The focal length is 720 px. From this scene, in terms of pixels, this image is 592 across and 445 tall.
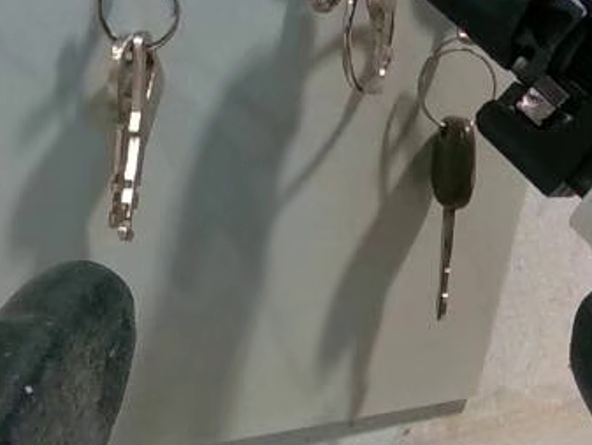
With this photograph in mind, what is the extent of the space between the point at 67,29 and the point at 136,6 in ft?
0.067

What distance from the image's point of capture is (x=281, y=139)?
244 mm

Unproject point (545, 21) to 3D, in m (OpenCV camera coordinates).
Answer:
(0.061, -0.049, 0.174)

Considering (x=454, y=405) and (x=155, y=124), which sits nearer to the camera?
(x=155, y=124)

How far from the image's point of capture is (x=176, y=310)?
24.3 cm

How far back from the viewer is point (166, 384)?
251mm

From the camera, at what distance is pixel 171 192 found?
22.9 cm

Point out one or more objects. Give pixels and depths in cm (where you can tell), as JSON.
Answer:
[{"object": "key ring", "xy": [366, 16]}, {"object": "dark-headed key", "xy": [452, 192], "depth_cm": 26.2}]

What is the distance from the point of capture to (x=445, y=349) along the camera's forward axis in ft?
1.059

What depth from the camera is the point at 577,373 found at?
0.331ft

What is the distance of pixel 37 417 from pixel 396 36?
0.700 feet

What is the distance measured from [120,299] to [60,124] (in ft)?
0.403

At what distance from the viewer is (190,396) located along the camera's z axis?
0.259 metres

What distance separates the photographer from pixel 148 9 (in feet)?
0.680

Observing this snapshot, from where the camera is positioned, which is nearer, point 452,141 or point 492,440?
point 452,141

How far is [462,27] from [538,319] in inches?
8.08

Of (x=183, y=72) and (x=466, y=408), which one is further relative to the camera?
(x=466, y=408)

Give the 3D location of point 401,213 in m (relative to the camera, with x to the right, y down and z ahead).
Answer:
(0.041, -0.003, 0.280)
